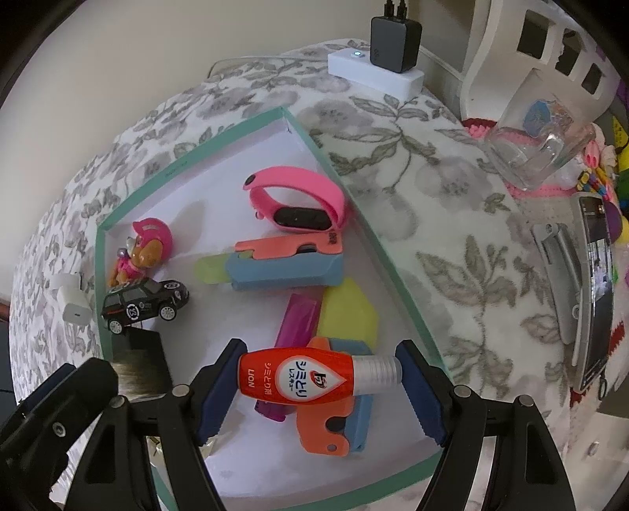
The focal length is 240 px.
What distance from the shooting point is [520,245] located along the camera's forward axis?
149mm

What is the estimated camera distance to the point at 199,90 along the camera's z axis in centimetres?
26.7

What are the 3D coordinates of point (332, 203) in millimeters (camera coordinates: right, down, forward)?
(8, -42, 133)

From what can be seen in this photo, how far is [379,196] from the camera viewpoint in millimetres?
173

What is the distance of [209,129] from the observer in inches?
8.89

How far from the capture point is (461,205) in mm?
164

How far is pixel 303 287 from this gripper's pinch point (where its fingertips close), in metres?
0.041

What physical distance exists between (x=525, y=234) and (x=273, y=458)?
266 millimetres

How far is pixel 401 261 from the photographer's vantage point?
0.157 m

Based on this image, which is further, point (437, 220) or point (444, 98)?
point (444, 98)

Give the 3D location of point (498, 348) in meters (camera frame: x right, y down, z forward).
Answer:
(0.128, 0.050, 0.132)

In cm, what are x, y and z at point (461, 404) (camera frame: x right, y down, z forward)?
(5.0, 4.5, 6.6)

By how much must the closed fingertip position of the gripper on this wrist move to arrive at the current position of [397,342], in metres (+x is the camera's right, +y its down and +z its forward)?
(0.048, 0.004, 0.012)

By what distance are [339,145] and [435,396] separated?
0.661ft

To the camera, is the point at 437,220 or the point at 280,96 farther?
the point at 280,96

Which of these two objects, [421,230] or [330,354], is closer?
[330,354]

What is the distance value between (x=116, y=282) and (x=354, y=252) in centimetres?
20.5

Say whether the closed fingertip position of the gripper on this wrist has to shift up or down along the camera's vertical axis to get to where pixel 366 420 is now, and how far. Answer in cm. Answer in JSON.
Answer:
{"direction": "down", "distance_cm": 4.5}

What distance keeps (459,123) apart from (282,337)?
0.890 feet

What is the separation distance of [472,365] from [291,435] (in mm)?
130

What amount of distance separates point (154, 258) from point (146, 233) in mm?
21

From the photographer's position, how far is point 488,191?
16.5 centimetres

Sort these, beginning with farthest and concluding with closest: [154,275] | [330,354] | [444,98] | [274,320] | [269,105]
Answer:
1. [444,98]
2. [269,105]
3. [154,275]
4. [274,320]
5. [330,354]

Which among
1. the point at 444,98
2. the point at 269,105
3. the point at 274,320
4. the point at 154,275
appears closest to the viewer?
the point at 274,320

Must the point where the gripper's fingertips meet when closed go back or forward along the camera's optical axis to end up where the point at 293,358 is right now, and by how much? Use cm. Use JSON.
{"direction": "back", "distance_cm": 2.8}

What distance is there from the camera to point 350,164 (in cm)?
18.5

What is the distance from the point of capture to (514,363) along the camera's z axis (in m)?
0.127
